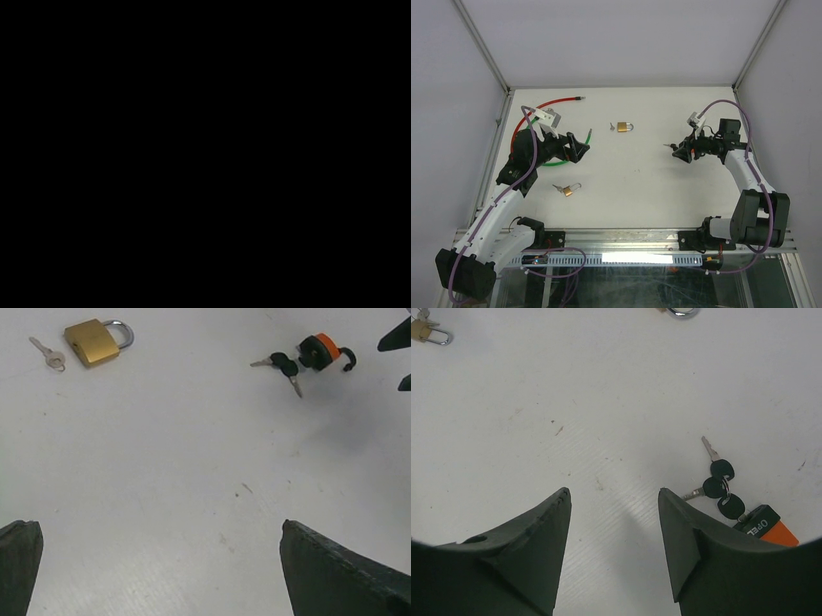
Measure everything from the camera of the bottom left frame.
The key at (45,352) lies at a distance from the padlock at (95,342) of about 5.3 centimeters.
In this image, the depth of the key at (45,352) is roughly 42.1 centimeters.
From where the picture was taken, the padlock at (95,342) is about 42.8 centimeters away.
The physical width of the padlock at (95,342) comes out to 4.9 centimeters.
